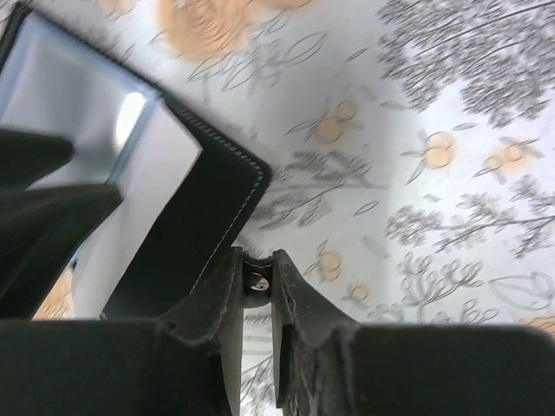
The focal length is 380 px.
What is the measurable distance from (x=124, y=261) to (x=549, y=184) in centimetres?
19.5

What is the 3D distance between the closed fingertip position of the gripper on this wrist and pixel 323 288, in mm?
45

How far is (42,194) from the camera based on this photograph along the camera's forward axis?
12.2 centimetres

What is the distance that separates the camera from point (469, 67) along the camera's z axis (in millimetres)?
156

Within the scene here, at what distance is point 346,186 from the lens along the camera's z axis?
0.556 ft

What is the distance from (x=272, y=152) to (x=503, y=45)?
10.3 centimetres

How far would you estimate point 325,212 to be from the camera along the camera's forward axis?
17.2cm

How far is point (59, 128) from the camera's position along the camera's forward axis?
0.181 meters

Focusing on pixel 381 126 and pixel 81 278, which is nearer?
pixel 381 126

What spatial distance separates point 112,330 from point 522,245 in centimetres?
17.8

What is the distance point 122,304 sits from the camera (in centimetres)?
19.1

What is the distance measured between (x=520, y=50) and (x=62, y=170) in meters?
0.209

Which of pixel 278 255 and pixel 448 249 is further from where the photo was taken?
pixel 448 249

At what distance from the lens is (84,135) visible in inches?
7.09

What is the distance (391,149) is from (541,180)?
0.204 feet

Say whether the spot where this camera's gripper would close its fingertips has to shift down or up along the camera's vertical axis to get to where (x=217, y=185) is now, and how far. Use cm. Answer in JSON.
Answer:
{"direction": "up", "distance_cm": 3.0}

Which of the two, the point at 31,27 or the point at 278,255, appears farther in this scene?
the point at 31,27

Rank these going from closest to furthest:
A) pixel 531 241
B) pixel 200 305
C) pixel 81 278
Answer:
pixel 200 305
pixel 531 241
pixel 81 278

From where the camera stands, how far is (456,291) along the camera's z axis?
0.559 ft

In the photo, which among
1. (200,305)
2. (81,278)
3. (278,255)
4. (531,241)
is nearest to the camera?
(200,305)

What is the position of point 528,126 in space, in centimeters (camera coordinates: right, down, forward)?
(10.3, -3.4, 15.7)

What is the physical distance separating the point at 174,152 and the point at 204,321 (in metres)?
0.113

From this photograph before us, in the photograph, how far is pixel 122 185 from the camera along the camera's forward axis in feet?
0.593

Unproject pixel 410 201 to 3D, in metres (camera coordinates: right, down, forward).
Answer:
(0.058, -0.003, 0.167)

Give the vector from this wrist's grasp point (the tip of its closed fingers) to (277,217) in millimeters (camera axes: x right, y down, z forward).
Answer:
(7, -15, 27)

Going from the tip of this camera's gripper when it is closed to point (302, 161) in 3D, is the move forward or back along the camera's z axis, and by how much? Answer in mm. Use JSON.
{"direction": "forward", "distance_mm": 21}

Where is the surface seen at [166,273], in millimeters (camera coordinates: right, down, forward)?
(-56, 33, 185)
